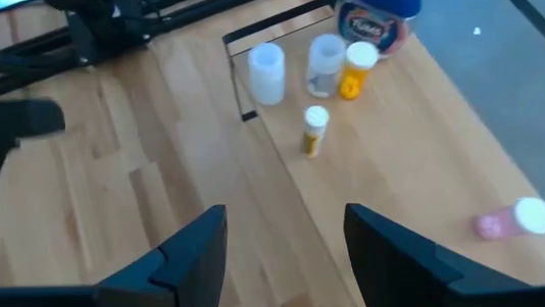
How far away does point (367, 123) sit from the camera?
33.7 cm

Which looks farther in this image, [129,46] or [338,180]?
[129,46]

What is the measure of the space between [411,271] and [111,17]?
567mm

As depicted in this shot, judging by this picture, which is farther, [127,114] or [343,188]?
[127,114]

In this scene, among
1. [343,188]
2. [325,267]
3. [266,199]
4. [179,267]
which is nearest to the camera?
[179,267]

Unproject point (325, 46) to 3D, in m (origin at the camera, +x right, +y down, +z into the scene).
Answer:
(0.047, -0.096, 0.299)

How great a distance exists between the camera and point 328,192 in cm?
31.1

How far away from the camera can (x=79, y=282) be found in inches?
16.61

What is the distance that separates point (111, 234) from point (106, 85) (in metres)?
0.247

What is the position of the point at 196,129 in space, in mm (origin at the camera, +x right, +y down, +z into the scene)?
(-116, -37, 502)

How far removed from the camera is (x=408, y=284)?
7.0 cm

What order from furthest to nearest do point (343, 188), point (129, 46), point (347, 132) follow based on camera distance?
point (129, 46) → point (347, 132) → point (343, 188)

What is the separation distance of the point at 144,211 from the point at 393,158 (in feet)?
1.095

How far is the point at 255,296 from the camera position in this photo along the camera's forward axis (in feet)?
1.362

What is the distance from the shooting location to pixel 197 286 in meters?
0.070

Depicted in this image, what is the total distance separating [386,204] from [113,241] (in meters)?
0.357

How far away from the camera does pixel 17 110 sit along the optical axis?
0.219 m

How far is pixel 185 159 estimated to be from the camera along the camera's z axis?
48.4 centimetres

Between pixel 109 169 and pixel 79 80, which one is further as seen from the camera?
pixel 79 80

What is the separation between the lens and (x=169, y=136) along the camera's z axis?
1.635 feet

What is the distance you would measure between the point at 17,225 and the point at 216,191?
0.946 feet

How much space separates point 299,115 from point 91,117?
35.9cm

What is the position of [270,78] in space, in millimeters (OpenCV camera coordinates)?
(-2, -68, 298)
